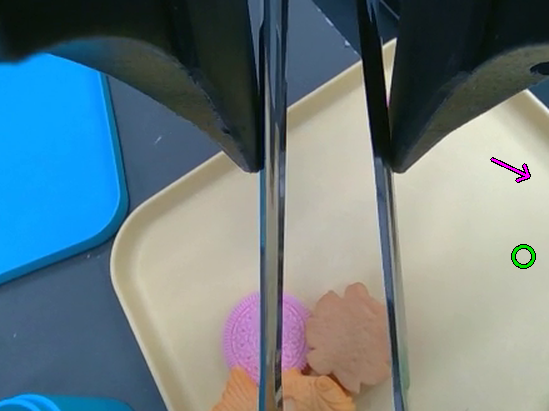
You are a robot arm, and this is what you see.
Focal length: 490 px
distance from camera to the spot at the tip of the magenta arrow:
22.3 cm
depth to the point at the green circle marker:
21.0 cm
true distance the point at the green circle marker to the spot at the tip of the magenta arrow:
4.0 cm
